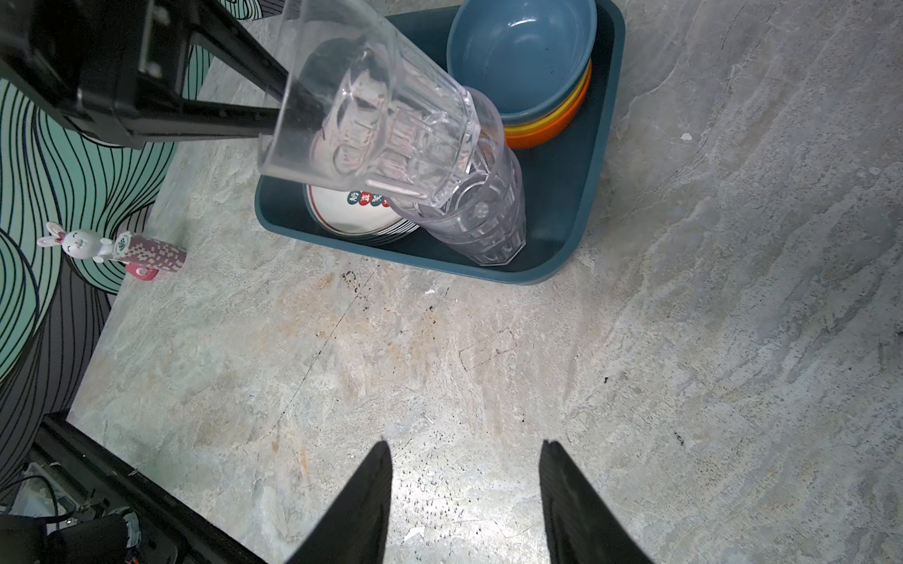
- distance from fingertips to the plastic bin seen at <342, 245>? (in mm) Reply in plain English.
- Measured at the fingertips, my distance to the plastic bin seen at <342, 245> is 241 mm.
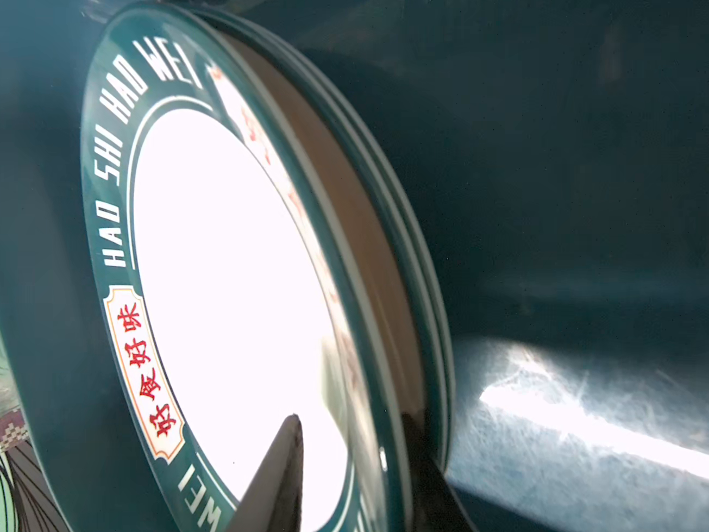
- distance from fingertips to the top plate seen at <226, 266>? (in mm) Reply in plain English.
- Measured at the fingertips, my distance to the top plate seen at <226, 266> is 74 mm.
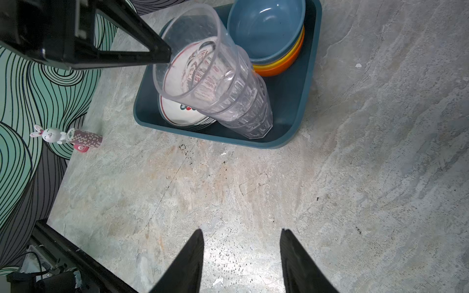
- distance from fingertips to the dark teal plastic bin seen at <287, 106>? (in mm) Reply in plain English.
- Measured at the fingertips, my distance to the dark teal plastic bin seen at <287, 106> is 246 mm.
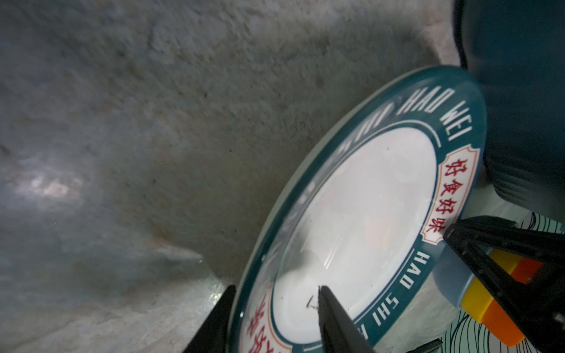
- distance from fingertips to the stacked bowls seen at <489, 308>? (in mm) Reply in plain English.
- Measured at the fingertips, my distance to the stacked bowls seen at <489, 308> is 247 mm.
